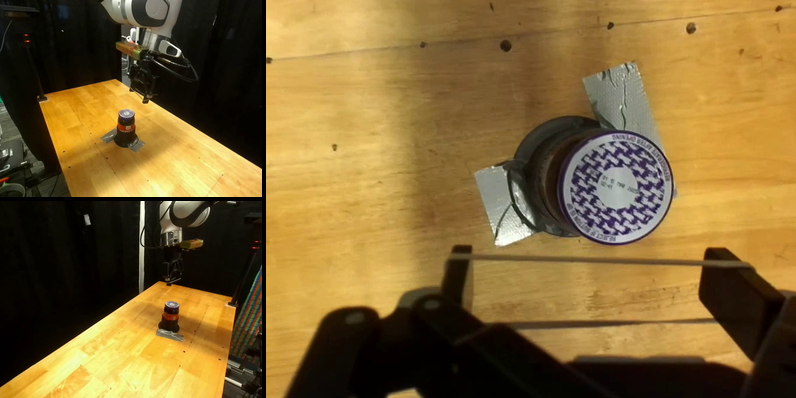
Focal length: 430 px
From the look of it, the point at (529,30) is 0.364 metres from the camera.
For the point at (712,389) versus the point at (363,156), the deeper object is the point at (363,156).
Looking through the camera, the point at (740,277) is about 0.139 metres away.
The point at (778,221) appears at a camera distance of 0.404 metres.
The point at (638,256) sits 0.396 metres from the camera.
The point at (357,18) is at a depth of 0.349 metres.
